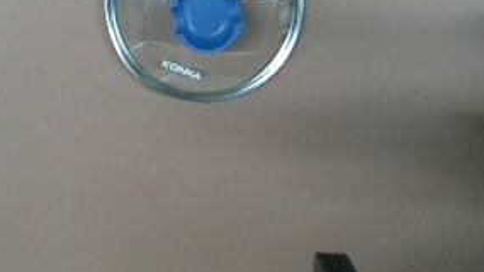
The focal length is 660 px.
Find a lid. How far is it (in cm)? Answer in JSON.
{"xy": [202, 4], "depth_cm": 52.7}
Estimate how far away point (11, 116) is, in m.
0.597
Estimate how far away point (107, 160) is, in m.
0.604
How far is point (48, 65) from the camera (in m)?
0.589
